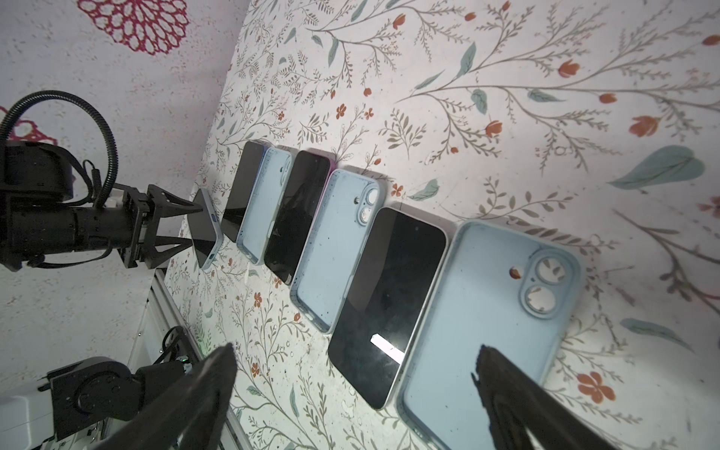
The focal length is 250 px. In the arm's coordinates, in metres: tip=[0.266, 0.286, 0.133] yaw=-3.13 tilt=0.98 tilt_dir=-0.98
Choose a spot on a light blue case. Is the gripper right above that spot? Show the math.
Light blue case: pixel (481, 311)
Going straight down, the gripper lands at: (456, 332)
Offset right in the image ≈ 0.019 m
Offset up in the image ≈ 0.014 m
Image right, in the arm's axes = (cos(yaw), sin(yaw)) = (cos(-3.13), sin(-3.13)) = (-1.000, -0.012)
Image up, in the arm's axes = (-sin(yaw), cos(yaw)) = (0.012, -1.000)
Move = offset right · image right + offset up · image up = 0.019 · (-1.000, -0.012) + 0.014 · (0.012, -1.000) = (-0.019, -0.014) m
New position = tip + move = (0.266, 0.286) + (-0.019, -0.014) = (0.247, 0.272) m
Distance to move = √((-0.019)² + (-0.014)²) = 0.024 m
Lined up (within 0.02 m)? 0.024 ≥ 0.02, so no
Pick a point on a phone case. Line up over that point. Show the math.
Phone case: pixel (253, 235)
Going straight down, the gripper lands at: (456, 332)
Offset right in the image ≈ -0.271 m
Offset up in the image ≈ 0.106 m
Image right, in the arm's axes = (cos(yaw), sin(yaw)) = (cos(-3.13), sin(-3.13)) = (-1.000, -0.012)
Image up, in the arm's axes = (-sin(yaw), cos(yaw)) = (0.012, -1.000)
Move = offset right · image right + offset up · image up = -0.271 · (-1.000, -0.012) + 0.106 · (0.012, -1.000) = (0.272, -0.103) m
New position = tip + move = (0.266, 0.286) + (0.272, -0.103) = (0.538, 0.183) m
Distance to move = √(0.272² + (-0.103)²) = 0.291 m
Already lined up (within 0.02 m)? 0.291 ≥ 0.02, so no
